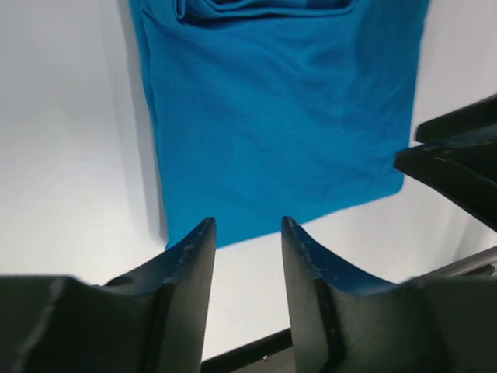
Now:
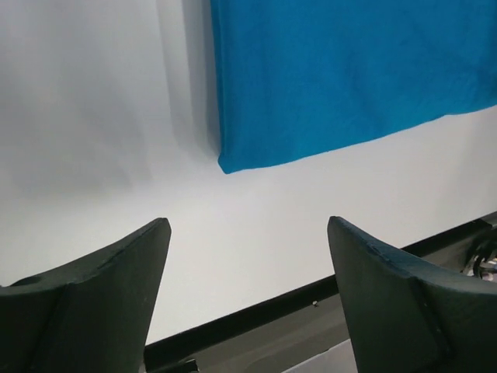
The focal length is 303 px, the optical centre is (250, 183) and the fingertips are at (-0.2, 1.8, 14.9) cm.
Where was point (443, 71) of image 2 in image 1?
[338, 179]
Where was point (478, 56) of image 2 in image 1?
[367, 167]
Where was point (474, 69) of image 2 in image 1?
[365, 176]
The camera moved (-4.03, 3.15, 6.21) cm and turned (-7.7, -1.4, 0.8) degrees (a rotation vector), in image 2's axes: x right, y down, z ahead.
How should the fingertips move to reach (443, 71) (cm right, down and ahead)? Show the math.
Match in image 1: (338, 179)
Lens distortion: small
With the camera's turn undone = (338, 179) rotated by (7.7, 1.4, -0.8) degrees = (347, 136)
Parallax in x = 347 - 443 = -96 px
Pixels from centre = 347 - 250 = 97 px
Depth = (focal length * move right - pixels from centre * move ahead) / parallax = (303 * (-4.03) - 97 * 6.21) / (-96) = (-1221.09 - 602.37) / (-96) = -1823.46 / (-96) = 19.0 cm
Right of the camera = (x - centre x) * depth / focal length = (443 - 250) * 19.0 / 303 = 12.1 cm
Down from the camera = (y - centre y) * depth / focal length = (71 - 183) * 19.0 / 303 = -7.0 cm
From the fingertips = (right, down, depth) - fingertips = (12.1, -7.0, 19.0) - (-0.2, 1.8, 14.9) = (12.3, -8.8, 4.1) cm
Between the fingers? no
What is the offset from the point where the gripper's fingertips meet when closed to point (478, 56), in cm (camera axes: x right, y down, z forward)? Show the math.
Match in image 1: (367, 167)
Lens distortion: small
With the camera's turn undone = (367, 167) rotated by (7.7, 1.4, -0.8) degrees = (377, 124)
Parallax in x = 377 - 478 = -101 px
Pixels from centre = 377 - 250 = 127 px
Depth = (focal length * move right - pixels from centre * move ahead) / parallax = (303 * (-4.03) - 127 * 6.21) / (-101) = (-1221.09 - 788.67) / (-101) = -2009.76 / (-101) = 19.9 cm
Right of the camera = (x - centre x) * depth / focal length = (478 - 250) * 19.9 / 303 = 15.0 cm
Down from the camera = (y - centre y) * depth / focal length = (56 - 183) * 19.9 / 303 = -8.3 cm
From the fingertips = (right, down, depth) - fingertips = (15.0, -8.3, 19.9) - (-0.2, 1.8, 14.9) = (15.2, -10.1, 5.0) cm
Between the fingers? no
